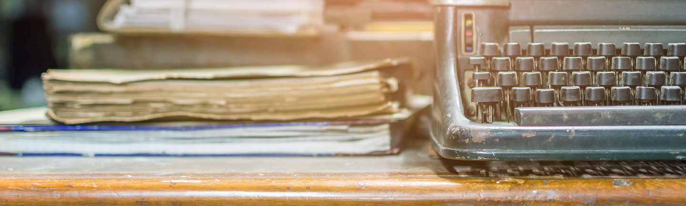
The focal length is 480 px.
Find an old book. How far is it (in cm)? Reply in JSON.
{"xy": [228, 92], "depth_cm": 38.0}
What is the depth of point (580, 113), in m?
0.304
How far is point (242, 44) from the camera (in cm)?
53.7
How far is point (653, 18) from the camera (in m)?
0.358
